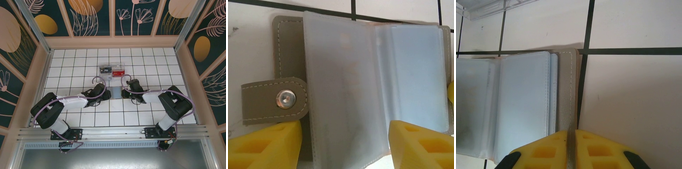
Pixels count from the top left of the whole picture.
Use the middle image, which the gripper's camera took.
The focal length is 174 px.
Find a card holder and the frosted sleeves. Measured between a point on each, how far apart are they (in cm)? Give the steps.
Card holder: pixel (289, 51), depth ≈ 11.1 cm
Frosted sleeves: pixel (343, 90), depth ≈ 11.2 cm
Gap across the image ≈ 4.3 cm
Depth gap = 11.2 − 11.1 = 0.1 cm
Straight-line distance = √(gap across the image² + depth gap²) = √(4.3² + 0.1²) = 4.3 cm
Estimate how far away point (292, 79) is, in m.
0.093
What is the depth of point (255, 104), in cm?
9.2
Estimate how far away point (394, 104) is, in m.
0.131
